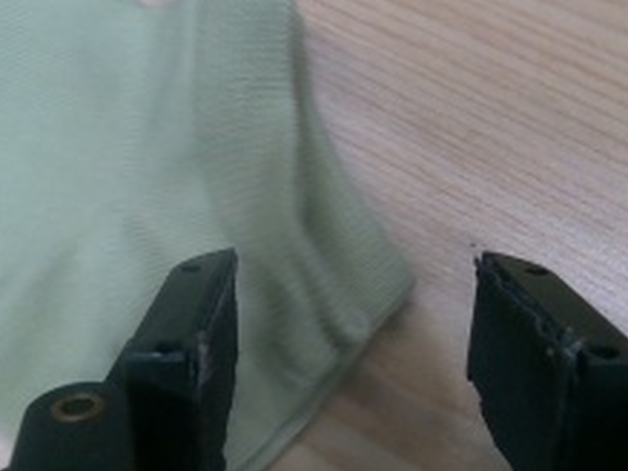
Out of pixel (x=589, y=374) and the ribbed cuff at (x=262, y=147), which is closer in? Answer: pixel (x=589, y=374)
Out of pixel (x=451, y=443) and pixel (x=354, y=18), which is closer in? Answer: pixel (x=451, y=443)
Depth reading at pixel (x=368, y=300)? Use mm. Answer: 121
